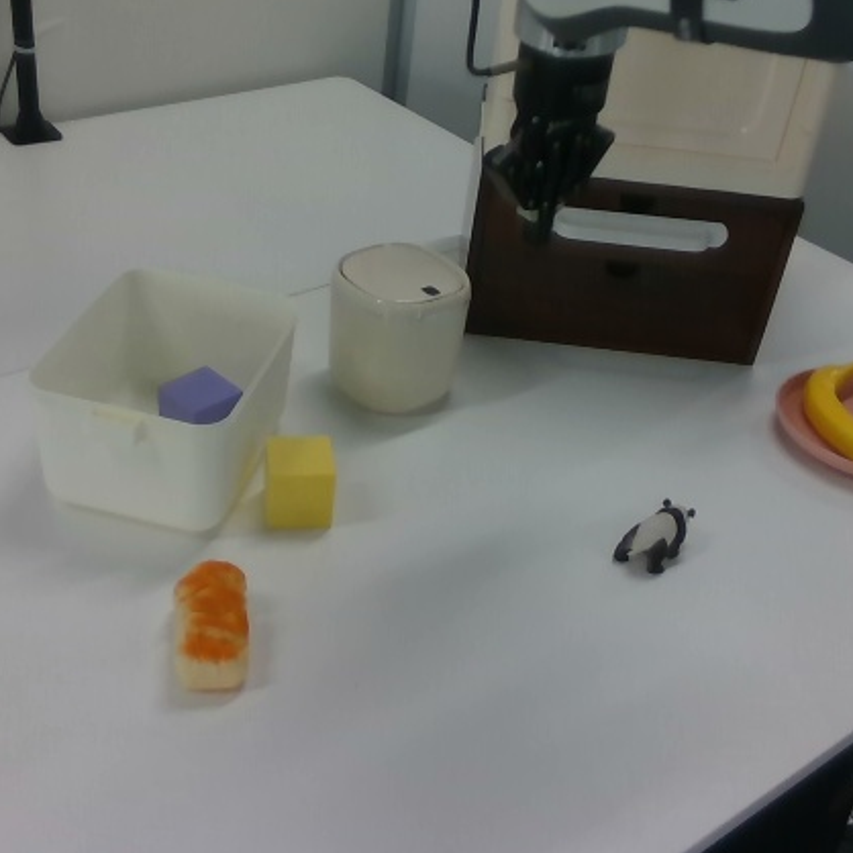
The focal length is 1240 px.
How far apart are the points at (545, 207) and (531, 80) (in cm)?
12.8
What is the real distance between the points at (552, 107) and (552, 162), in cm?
5.6
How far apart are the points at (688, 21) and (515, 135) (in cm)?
27.0
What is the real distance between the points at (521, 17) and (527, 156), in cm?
11.1
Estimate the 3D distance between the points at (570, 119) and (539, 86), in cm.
3.5
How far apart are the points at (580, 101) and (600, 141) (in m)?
0.09
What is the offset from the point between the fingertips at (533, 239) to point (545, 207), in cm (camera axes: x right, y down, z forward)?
0.8, -2.5, -2.0
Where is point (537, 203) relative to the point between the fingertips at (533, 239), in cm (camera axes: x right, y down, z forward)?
-0.2, -2.5, -4.3
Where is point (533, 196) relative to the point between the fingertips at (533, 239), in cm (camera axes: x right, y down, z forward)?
-0.6, -3.1, -4.2
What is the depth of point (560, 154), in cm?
100.2
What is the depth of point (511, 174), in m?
0.99
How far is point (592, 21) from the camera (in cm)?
78.2
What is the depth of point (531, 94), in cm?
96.4
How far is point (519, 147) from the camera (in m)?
0.99
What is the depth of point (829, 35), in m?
0.68
